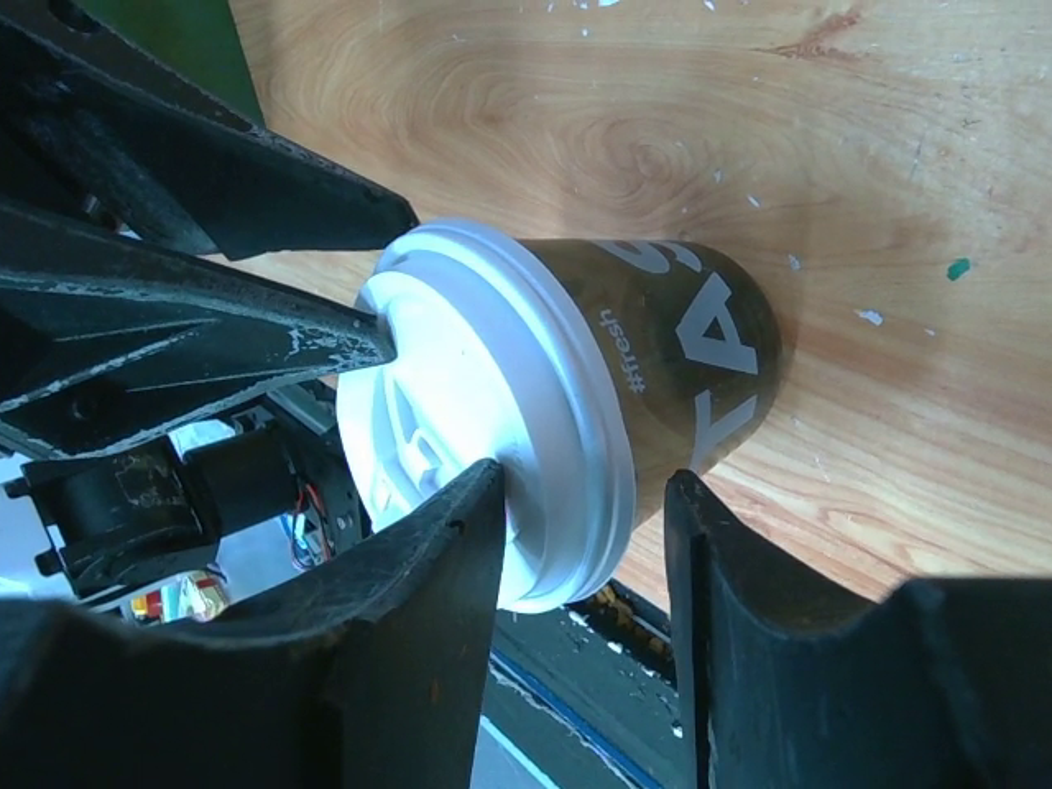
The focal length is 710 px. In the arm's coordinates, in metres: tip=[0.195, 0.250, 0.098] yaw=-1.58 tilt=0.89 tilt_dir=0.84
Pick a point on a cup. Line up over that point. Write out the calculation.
Cup: at (696, 347)
Going straight down, the gripper lands at: (728, 408)
Gap right in the picture ≈ 0.001 m
Gap up in the picture ≈ 0.020 m
Picture right, in the arm's axes = (cos(yaw), sin(yaw)) = (cos(-1.58), sin(-1.58)) = (-0.009, -1.000)
Picture up, in the arm's axes = (-sin(yaw), cos(yaw)) = (1.000, -0.009)
Move = gap right × picture right + gap up × picture up = 0.001 × (-0.009, -1.000) + 0.020 × (1.000, -0.009) = (0.020, -0.001) m
Goal = tip + move = (0.195, 0.250) + (0.020, -0.001) = (0.215, 0.249) m
Length of the move = √(0.020² + (-0.001)²) = 0.02002 m
Lined up already (within 0.02 m)? 0.02002 ≥ 0.02, so no
